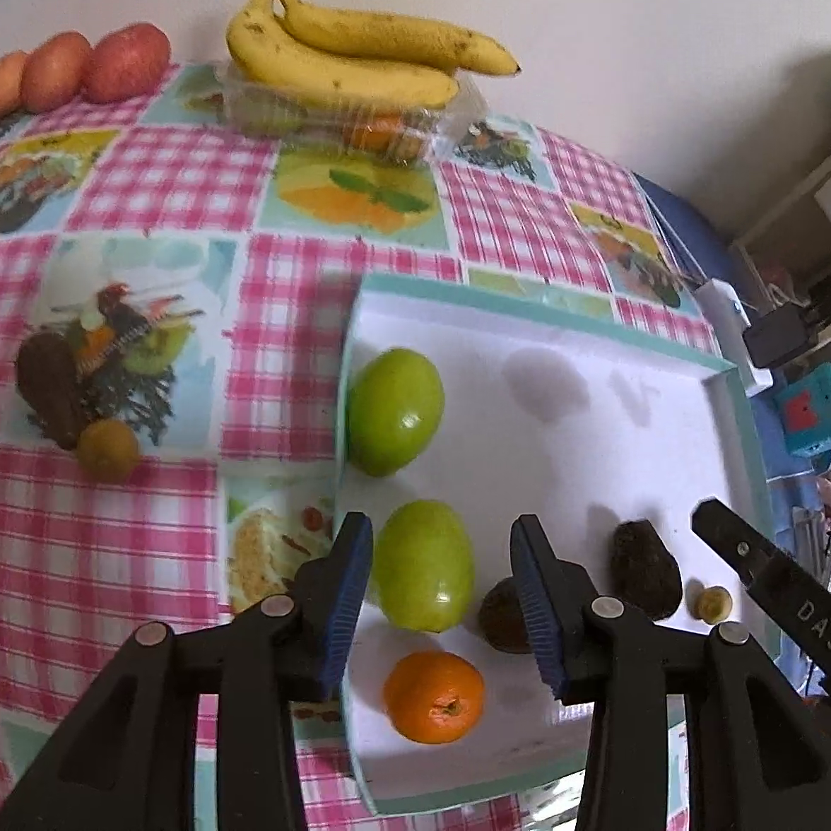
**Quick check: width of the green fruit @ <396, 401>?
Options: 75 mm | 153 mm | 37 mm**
37 mm

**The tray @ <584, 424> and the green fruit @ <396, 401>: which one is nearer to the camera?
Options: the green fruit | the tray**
the green fruit

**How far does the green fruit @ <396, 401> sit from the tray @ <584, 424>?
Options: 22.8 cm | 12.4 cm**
12.4 cm

